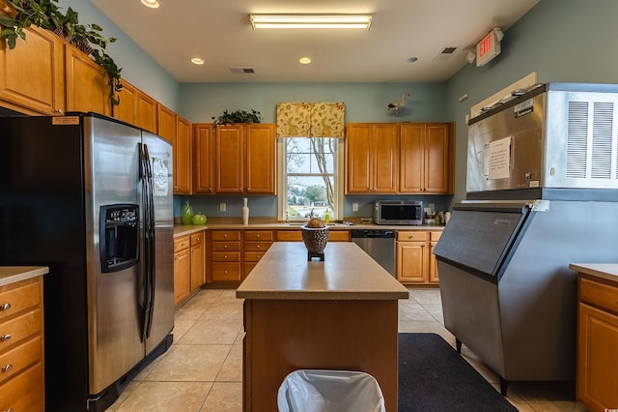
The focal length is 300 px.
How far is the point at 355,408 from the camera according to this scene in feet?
3.90

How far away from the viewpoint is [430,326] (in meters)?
3.02

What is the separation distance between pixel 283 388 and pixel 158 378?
1.48 m

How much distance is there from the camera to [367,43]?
334 centimetres

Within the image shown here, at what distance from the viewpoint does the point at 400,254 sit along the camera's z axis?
408 cm

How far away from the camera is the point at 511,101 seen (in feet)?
6.66

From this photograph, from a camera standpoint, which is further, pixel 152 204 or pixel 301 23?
pixel 301 23

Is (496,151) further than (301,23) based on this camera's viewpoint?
No

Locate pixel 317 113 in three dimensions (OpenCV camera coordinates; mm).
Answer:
(124, -1390, 4488)

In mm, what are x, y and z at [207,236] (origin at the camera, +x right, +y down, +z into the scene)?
(-1410, 421, 4121)

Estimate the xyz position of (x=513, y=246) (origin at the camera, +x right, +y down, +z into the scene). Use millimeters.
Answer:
(1231, 241, 1795)

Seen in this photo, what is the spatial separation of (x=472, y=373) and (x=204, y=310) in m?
2.68

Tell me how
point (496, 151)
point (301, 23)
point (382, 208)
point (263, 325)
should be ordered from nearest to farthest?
point (263, 325), point (496, 151), point (301, 23), point (382, 208)

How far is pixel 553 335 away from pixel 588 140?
1.19 m

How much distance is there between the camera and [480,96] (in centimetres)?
363

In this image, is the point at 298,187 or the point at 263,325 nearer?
the point at 263,325

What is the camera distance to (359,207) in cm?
469

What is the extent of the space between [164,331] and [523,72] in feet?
13.3

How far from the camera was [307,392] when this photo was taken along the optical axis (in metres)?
1.23

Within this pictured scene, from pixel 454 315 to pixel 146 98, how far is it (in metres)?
3.61

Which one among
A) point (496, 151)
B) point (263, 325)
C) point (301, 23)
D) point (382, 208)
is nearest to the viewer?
point (263, 325)

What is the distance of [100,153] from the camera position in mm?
1788

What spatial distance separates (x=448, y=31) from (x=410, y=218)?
228 centimetres
